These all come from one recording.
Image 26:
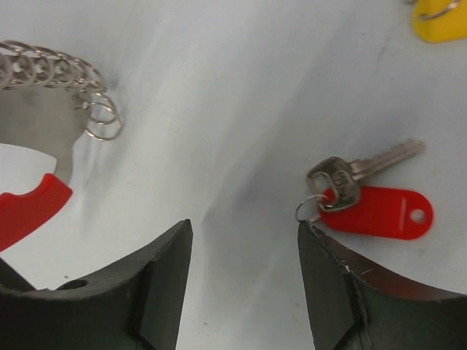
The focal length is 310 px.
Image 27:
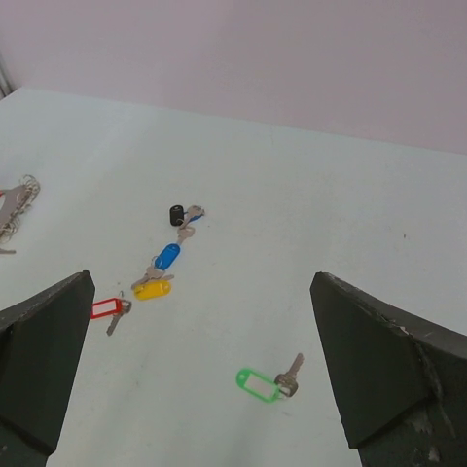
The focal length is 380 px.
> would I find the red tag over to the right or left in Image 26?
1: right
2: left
1
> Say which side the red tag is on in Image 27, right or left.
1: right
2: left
2
